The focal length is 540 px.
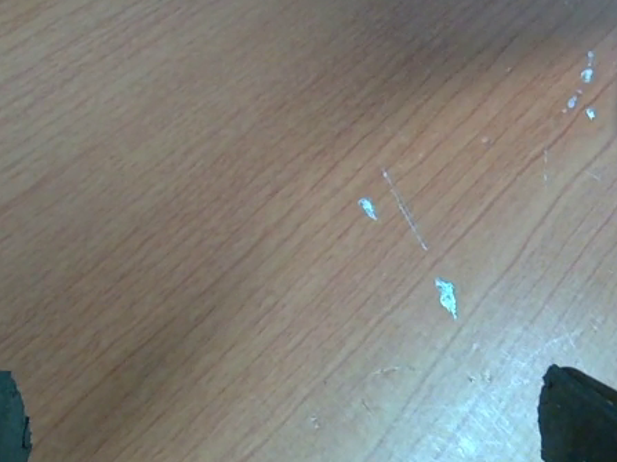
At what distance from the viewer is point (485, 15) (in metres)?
0.208

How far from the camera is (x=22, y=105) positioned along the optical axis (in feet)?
0.476

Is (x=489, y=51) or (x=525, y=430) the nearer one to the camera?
(x=525, y=430)

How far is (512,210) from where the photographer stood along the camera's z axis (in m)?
0.194

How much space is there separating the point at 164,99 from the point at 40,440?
0.099 meters

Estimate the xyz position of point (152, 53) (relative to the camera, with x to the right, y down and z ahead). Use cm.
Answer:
(-4.8, -5.5, 16.1)

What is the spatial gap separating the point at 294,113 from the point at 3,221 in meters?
0.091

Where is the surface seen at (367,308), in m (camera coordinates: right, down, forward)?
(0.018, 0.024, 0.169)

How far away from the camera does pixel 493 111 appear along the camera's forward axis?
0.657 ft

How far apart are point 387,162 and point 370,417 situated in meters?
0.080

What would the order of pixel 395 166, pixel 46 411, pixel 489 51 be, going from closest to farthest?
1. pixel 46 411
2. pixel 395 166
3. pixel 489 51

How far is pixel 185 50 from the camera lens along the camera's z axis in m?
0.165

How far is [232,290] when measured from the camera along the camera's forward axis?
156mm

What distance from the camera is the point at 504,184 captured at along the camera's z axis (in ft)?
0.641

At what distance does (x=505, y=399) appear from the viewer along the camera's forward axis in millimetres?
179

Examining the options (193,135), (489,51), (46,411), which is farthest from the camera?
(489,51)

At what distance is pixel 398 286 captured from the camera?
0.570 feet

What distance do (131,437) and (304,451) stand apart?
48 mm

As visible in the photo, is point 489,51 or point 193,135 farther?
point 489,51

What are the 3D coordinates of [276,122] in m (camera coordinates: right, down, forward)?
(-0.010, -0.035, 0.170)

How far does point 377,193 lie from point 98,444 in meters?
0.109

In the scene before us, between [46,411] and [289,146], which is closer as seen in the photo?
[46,411]

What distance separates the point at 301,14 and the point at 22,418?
0.147m
